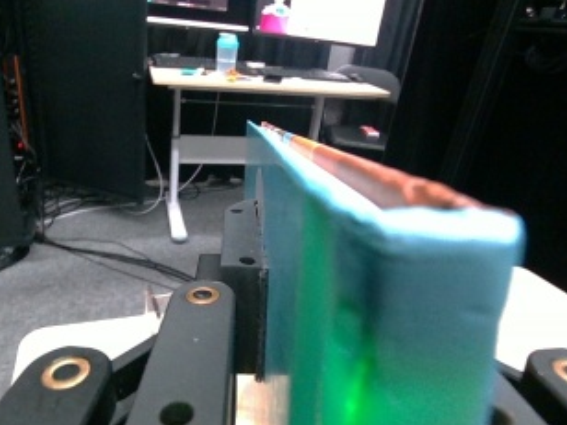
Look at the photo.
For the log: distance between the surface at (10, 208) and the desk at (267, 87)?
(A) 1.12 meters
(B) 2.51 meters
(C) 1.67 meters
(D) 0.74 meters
(A)
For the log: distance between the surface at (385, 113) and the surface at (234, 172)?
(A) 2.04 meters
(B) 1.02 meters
(B)
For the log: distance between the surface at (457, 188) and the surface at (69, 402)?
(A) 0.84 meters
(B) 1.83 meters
(B)
